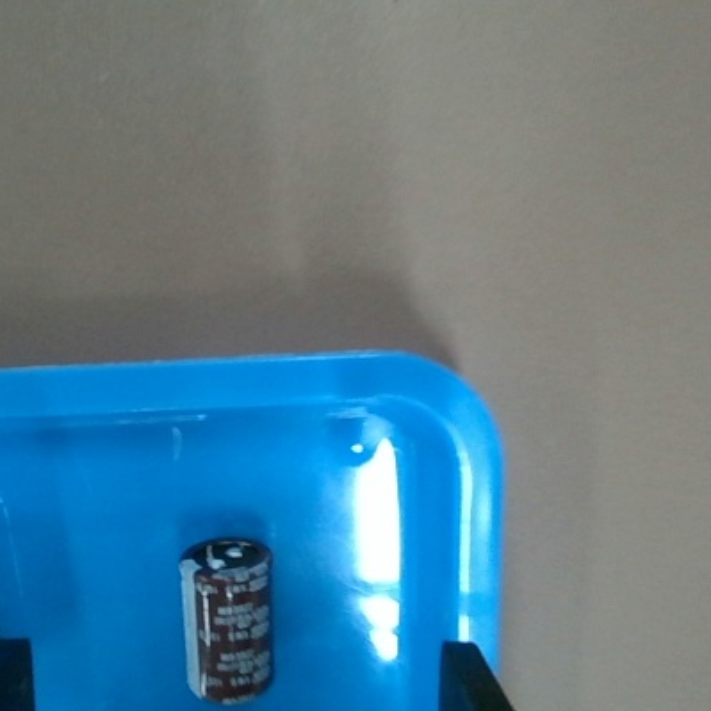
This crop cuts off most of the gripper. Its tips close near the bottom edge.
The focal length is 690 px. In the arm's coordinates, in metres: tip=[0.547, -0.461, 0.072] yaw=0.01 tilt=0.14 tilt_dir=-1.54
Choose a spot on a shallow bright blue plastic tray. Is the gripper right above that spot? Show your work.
Shallow bright blue plastic tray: pixel (355, 462)
Spot straight below the gripper: (246, 583)
Gap right in the image ≈ 0.036 m
Gap up in the image ≈ 0.030 m
Image right, in the arm's axes = (cos(yaw), sin(yaw)) = (cos(0.01), sin(0.01)) = (1.000, 0.010)
Image up, in the arm's axes = (-sin(yaw), cos(yaw)) = (-0.010, 1.000)
Move = gap right × image right + gap up × image up = 0.036 × (1.000, 0.010) + 0.030 × (-0.010, 1.000) = (0.036, 0.030) m
New position = tip + move = (0.547, -0.461) + (0.036, 0.030) = (0.583, -0.431) m
Distance to move = √(0.036² + 0.030²) = 0.047 m
Lined up (within 0.02 m)? 0.047 ≥ 0.02, so no
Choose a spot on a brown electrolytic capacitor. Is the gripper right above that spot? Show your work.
Brown electrolytic capacitor: pixel (225, 571)
Spot straight below the gripper: (246, 583)
Gap right in the image ≈ -0.006 m
Gap up in the image ≈ 0.004 m
Image right, in the arm's axes = (cos(yaw), sin(yaw)) = (cos(0.01), sin(0.01)) = (1.000, 0.010)
Image up, in the arm's axes = (-sin(yaw), cos(yaw)) = (-0.010, 1.000)
Move = gap right × image right + gap up × image up = -0.006 × (1.000, 0.010) + 0.004 × (-0.010, 1.000) = (-0.006, 0.004) m
New position = tip + move = (0.547, -0.461) + (-0.006, 0.004) = (0.541, -0.457) m
Distance to move = √((-0.006)² + 0.004²) = 0.007 m
Lined up (within 0.02 m)? 0.007 < 0.02, so yes
